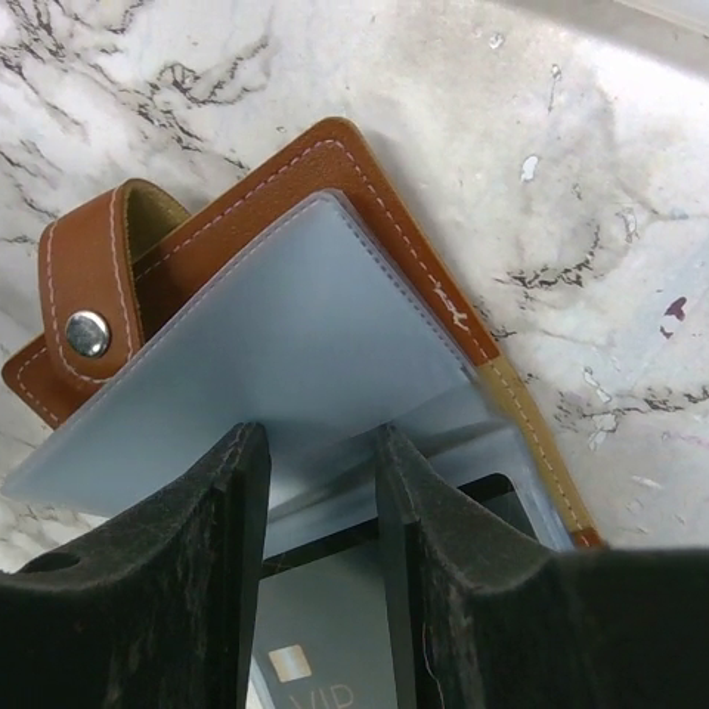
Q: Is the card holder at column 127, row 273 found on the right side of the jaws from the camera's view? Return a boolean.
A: false
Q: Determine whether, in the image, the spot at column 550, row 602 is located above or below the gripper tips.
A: below
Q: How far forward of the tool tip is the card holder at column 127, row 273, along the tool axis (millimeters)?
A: 11 millimeters
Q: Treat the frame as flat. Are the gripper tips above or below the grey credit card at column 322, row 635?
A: above
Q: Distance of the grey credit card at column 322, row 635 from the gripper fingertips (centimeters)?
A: 5.3 centimeters
